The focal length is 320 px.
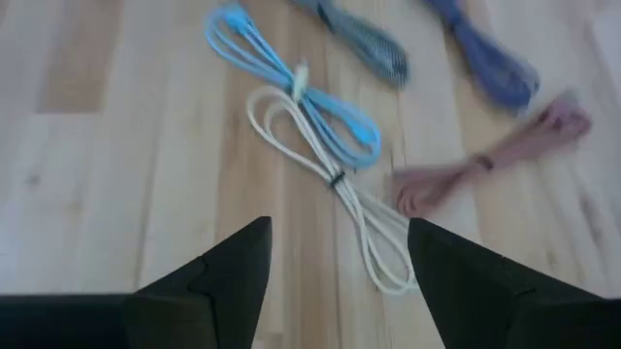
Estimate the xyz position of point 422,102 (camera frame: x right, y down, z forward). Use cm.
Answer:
(8.4, -5.7, 24.3)

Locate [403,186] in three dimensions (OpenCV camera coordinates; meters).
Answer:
(0.061, 0.007, 0.217)

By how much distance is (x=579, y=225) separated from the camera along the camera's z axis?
0.717 ft

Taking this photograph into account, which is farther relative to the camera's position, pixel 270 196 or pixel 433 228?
pixel 270 196

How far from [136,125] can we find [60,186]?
0.062m

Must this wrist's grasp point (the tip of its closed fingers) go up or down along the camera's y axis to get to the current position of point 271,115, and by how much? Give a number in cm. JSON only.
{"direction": "up", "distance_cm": 6.3}

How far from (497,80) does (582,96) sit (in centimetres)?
7.8

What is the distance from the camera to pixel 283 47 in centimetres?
25.2

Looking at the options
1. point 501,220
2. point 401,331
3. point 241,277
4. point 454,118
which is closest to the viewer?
point 241,277

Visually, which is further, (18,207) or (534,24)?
(534,24)

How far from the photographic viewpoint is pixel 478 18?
0.271 m

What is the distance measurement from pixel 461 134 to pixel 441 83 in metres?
0.044

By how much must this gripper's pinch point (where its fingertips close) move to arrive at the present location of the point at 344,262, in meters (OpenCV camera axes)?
(0.010, 0.036, 0.095)

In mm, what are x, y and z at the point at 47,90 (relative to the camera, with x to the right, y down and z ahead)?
(-194, -63, 231)

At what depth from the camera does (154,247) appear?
20.1 cm

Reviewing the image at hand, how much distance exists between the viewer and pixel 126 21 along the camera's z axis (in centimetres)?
25.3

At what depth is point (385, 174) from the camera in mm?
224

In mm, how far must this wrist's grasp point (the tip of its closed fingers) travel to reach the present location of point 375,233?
108

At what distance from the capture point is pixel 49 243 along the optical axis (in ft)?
0.652

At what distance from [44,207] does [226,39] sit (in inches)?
6.80

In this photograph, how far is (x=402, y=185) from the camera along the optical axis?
8.56 inches

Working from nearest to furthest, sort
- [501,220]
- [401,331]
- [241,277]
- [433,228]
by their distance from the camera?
[241,277]
[433,228]
[401,331]
[501,220]

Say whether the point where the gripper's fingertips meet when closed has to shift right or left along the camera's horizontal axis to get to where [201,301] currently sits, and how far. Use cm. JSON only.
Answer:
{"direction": "left", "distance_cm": 3.0}

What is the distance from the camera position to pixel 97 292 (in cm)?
19.2

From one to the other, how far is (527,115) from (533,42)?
73 mm

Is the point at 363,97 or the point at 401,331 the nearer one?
the point at 401,331

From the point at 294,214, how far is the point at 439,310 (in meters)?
0.133
